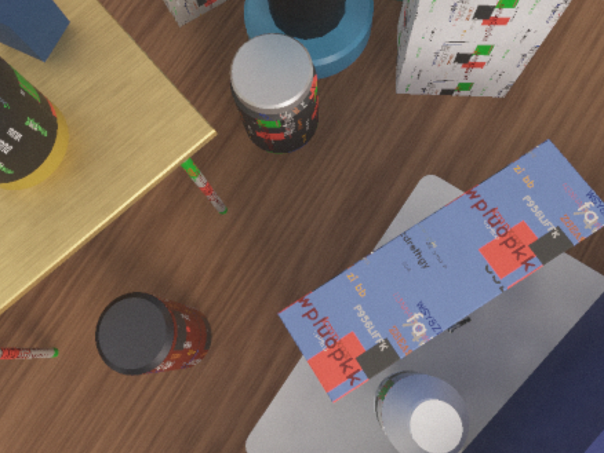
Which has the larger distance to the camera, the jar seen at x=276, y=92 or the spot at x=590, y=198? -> My answer is the jar seen at x=276, y=92.
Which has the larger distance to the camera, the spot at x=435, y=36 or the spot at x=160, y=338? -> My answer is the spot at x=435, y=36.
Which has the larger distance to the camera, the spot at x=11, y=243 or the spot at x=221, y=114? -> My answer is the spot at x=221, y=114.
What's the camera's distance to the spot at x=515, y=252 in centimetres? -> Somewhere near 36 cm.
